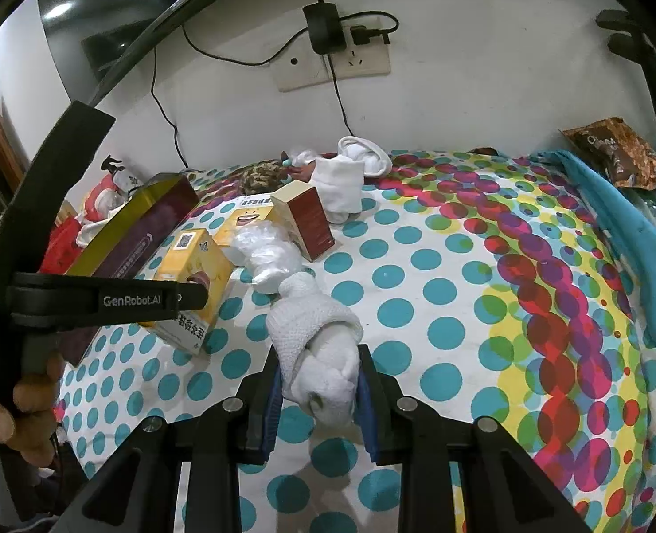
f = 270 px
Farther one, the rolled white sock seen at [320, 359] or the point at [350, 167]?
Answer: the point at [350, 167]
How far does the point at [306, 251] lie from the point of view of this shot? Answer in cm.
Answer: approx. 22.9 cm
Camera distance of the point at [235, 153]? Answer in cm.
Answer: approx. 46.9 cm
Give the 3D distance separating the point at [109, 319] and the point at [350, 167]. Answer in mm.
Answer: approx. 211 mm
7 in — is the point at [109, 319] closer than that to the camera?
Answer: yes
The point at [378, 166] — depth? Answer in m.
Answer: approx. 0.291 m
